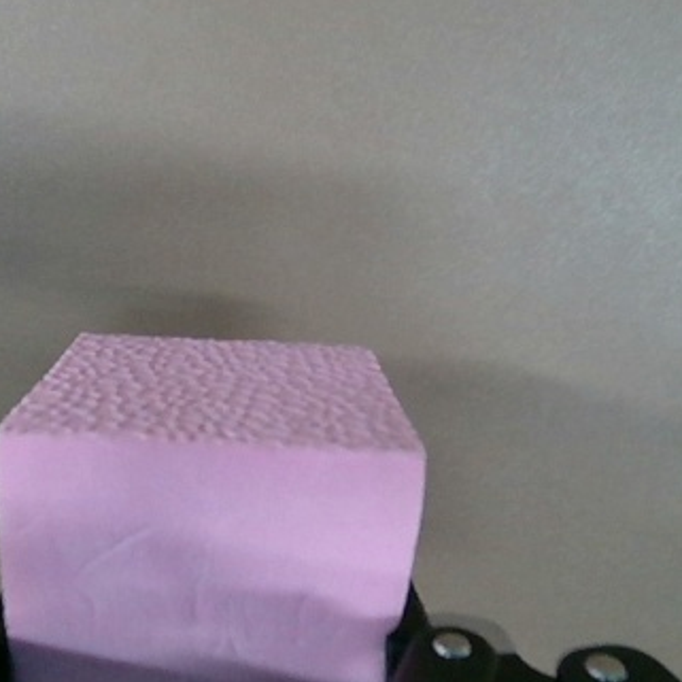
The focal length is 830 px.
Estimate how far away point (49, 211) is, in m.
0.243
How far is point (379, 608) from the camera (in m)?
0.115
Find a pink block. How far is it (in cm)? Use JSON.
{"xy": [211, 500], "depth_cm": 11.1}
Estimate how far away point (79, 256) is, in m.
0.243
